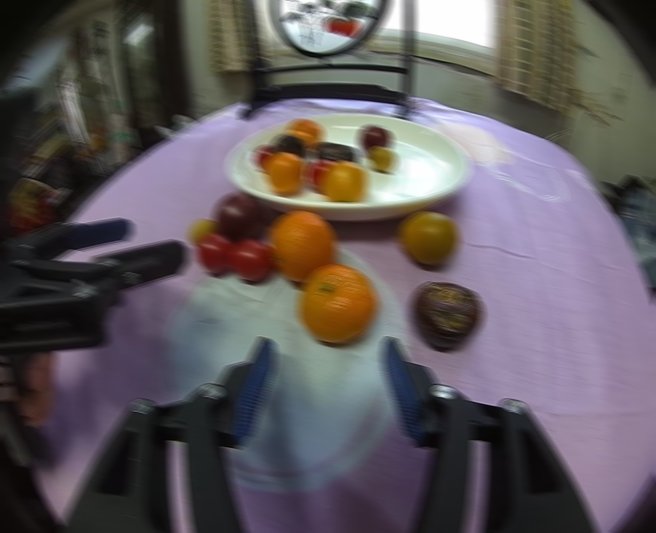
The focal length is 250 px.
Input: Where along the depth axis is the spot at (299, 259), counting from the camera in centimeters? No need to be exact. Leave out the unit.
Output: 15
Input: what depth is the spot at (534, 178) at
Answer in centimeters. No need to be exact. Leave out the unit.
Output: 25
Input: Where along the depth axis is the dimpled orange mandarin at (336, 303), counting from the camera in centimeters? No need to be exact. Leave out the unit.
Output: 12
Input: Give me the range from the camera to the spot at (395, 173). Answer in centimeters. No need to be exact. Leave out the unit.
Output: 24
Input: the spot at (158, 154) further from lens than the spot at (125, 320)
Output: Yes
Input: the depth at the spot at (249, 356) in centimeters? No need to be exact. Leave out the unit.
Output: 14
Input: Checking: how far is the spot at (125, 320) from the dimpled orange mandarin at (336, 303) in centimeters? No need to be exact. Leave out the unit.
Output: 17
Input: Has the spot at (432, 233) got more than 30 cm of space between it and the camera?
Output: No
